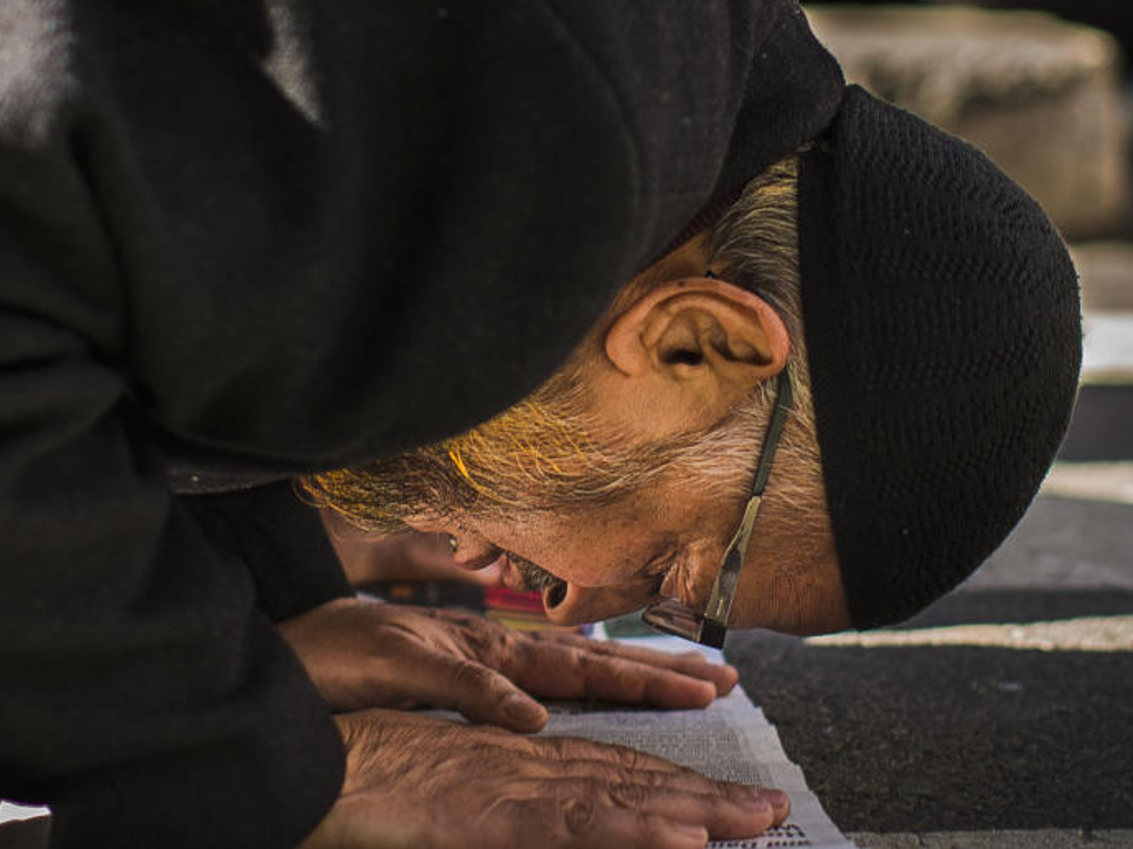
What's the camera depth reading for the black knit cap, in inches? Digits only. 39.1
